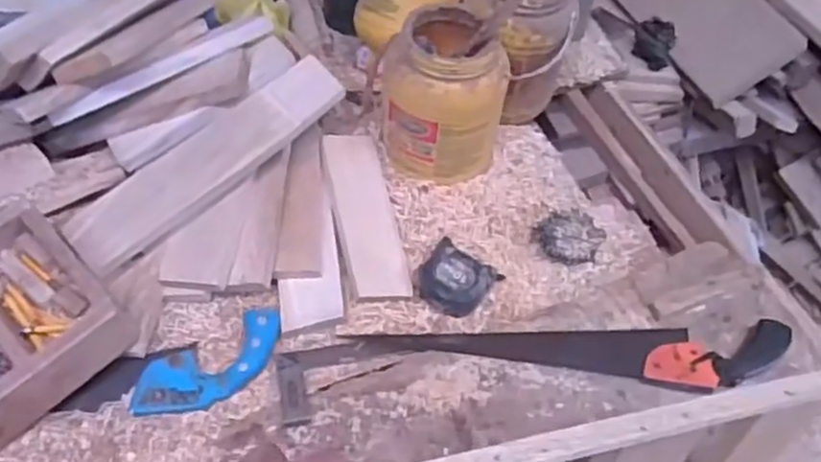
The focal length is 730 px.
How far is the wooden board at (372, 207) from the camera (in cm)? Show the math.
Edge pixels: (342, 135), (384, 297)
Real size ≈ 21.2 cm
Size in the image = √((384 - 342)² + (297 - 135)²) = 167 px
Depth = focal length · real size / size in the image = 730 · 21.2 / 167 = 92.7 cm
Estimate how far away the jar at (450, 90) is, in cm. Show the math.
Edge pixels: (444, 4), (444, 183)
Real size ≈ 23.5 cm
Size in the image = 183 - 4 = 179 px
Depth = focal length · real size / size in the image = 730 · 23.5 / 179 = 95.8 cm
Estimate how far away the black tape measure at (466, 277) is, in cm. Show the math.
Edge pixels: (426, 259), (482, 301)
Real size ≈ 8.5 cm
Size in the image = √((482 - 426)² + (301 - 259)²) = 70 px
Depth = focal length · real size / size in the image = 730 · 8.5 / 70 = 88.6 cm
